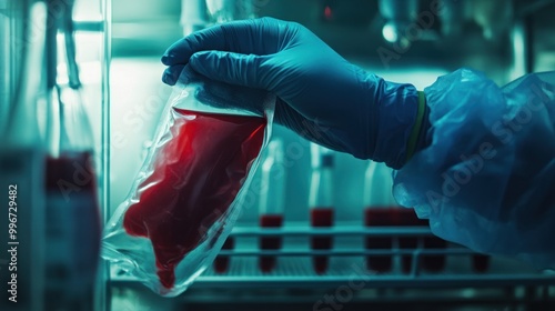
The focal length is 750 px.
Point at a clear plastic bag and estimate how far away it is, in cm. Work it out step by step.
Location: (189, 182)
Edge pixels: (142, 280), (238, 87)
Apparent size = √((238 - 142)² + (280 - 87)²) = 216 px
Actual size ≈ 14.8 cm
Distance = focal length × actual size / apparent size = 750 × 14.8 / 216 = 51.4 cm
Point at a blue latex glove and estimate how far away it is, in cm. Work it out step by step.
Location: (304, 84)
Edge pixels: (189, 36), (409, 131)
Apparent size = √((409 - 189)² + (131 - 36)²) = 240 px
Actual size ≈ 17.3 cm
Distance = focal length × actual size / apparent size = 750 × 17.3 / 240 = 54.1 cm
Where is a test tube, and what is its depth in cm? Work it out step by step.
Location: (272, 201)
Edge pixels: (268, 271), (276, 139)
Apparent size = √((276 - 268)² + (271 - 139)²) = 132 px
Actual size ≈ 12.8 cm
Distance = focal length × actual size / apparent size = 750 × 12.8 / 132 = 72.7 cm
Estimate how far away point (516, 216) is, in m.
0.53
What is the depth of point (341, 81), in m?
0.53
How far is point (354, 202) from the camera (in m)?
0.77
